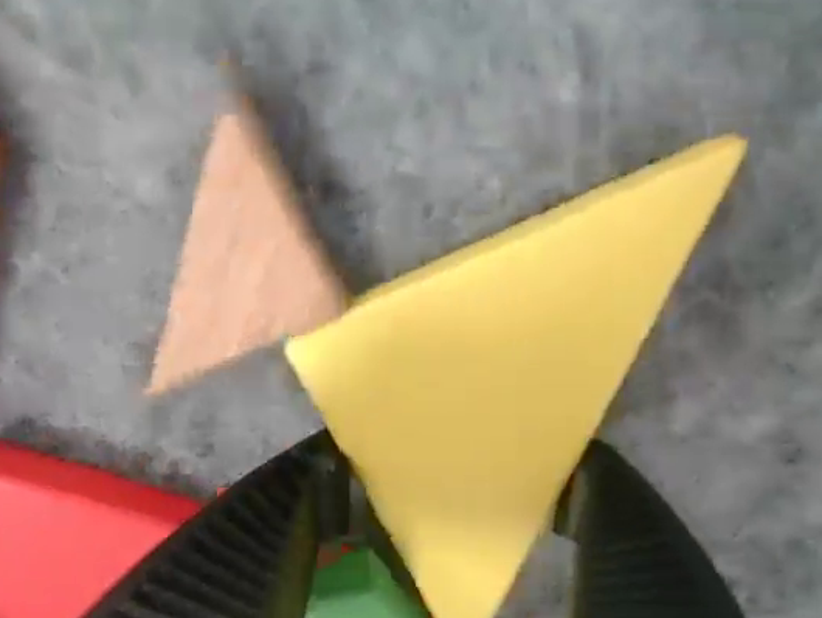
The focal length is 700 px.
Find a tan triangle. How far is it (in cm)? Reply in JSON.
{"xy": [244, 263], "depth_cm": 10.1}
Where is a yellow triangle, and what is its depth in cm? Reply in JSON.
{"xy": [500, 376], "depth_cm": 10.4}
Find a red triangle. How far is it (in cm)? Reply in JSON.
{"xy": [51, 542], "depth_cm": 11.8}
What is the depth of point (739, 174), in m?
0.101
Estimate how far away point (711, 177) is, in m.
0.094
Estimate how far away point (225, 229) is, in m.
0.100
